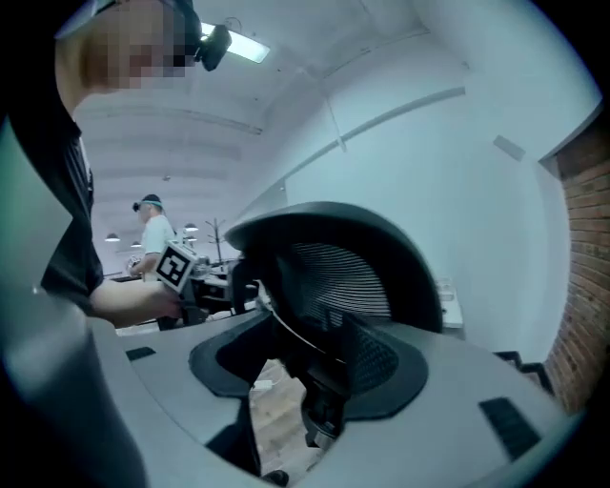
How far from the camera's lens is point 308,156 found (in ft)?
5.34

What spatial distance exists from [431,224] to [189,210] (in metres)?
5.48

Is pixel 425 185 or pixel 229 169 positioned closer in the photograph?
pixel 425 185

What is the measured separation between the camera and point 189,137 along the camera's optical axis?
2119mm

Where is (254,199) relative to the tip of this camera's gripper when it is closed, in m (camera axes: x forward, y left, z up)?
(2.667, 1.041, 0.917)

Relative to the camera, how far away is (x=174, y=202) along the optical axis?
3.40 meters

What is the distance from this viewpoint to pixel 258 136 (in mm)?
2485

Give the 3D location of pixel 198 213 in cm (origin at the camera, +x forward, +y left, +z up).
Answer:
(392.7, 344.1, 92.8)

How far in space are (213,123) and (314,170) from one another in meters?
2.10

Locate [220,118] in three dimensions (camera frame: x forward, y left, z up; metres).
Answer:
(1.797, 1.475, 2.124)

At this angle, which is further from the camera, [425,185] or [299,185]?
[299,185]

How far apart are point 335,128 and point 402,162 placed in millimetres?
837

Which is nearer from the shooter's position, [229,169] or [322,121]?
[322,121]

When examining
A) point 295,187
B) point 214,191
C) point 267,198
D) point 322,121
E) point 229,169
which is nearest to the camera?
point 322,121

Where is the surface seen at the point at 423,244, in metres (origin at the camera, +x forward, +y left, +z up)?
(0.918, -0.891, -0.019)

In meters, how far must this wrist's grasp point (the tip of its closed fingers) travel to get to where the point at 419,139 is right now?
1.42

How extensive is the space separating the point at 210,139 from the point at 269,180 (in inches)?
74.78

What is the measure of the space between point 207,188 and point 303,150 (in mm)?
3703

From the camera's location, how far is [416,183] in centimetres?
89.8

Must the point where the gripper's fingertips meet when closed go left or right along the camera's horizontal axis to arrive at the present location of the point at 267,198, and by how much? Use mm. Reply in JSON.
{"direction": "left", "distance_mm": 730}

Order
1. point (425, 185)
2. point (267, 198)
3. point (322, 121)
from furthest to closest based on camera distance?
point (267, 198), point (322, 121), point (425, 185)

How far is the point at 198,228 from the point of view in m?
4.16

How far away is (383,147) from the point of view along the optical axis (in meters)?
1.03

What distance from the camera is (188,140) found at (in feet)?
7.13

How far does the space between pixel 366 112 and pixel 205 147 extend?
3.40 metres

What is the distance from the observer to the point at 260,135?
242.0 centimetres
